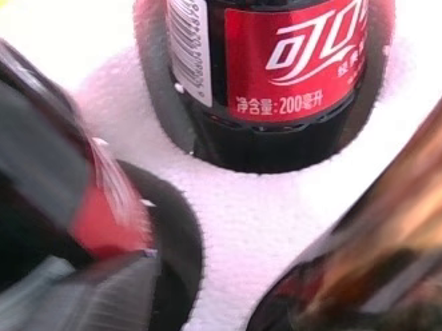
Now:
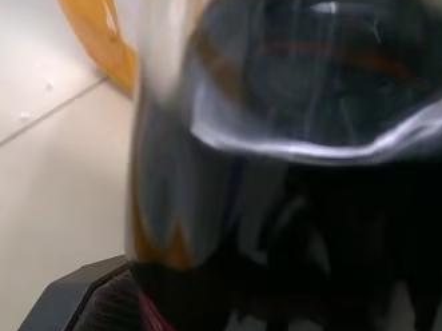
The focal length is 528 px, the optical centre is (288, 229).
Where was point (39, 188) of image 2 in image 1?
out of view
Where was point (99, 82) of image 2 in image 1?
out of view
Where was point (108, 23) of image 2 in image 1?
out of view
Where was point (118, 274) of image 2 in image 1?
on the gripper
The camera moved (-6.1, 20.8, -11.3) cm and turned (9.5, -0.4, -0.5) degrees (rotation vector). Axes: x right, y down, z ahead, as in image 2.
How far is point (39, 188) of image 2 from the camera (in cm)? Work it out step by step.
Match in image 1: out of view, so can't triangulate
Depth ≈ 20.1 cm
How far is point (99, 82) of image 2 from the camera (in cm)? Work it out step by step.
Match in image 1: out of view, so can't triangulate
Depth ≈ 24.5 cm
